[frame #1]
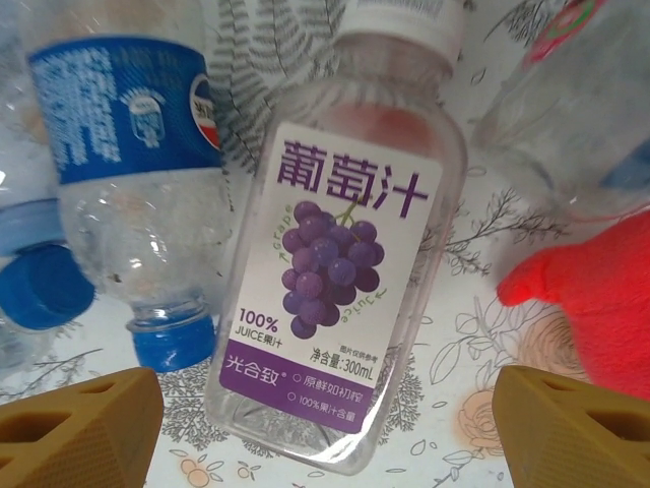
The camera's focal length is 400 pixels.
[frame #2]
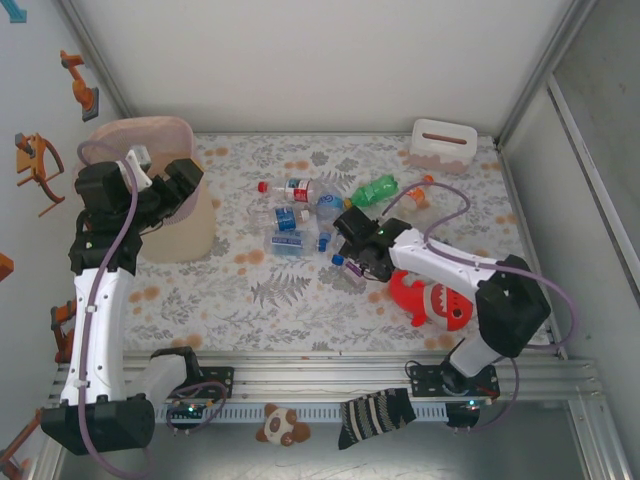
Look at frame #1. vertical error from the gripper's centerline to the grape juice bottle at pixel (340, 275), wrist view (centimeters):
up 0.7
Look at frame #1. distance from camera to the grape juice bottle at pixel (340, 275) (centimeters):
12.7
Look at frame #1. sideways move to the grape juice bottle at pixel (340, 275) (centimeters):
right 0.4
